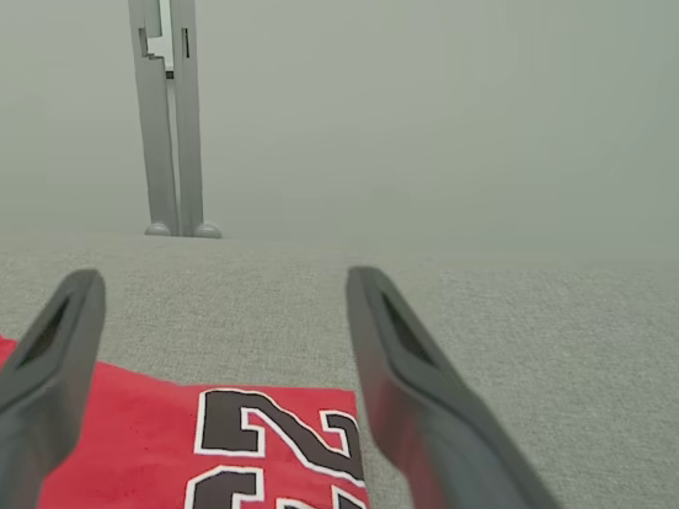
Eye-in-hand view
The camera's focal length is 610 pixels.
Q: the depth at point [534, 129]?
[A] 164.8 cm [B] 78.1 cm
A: B
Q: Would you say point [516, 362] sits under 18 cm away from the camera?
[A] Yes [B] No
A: B
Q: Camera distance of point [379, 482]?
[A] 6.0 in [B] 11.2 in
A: B
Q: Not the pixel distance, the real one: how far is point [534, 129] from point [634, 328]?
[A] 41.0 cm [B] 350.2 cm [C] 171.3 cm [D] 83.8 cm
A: A
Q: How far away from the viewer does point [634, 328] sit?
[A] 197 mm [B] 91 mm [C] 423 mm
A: C
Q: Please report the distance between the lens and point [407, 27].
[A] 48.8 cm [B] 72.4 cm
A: B
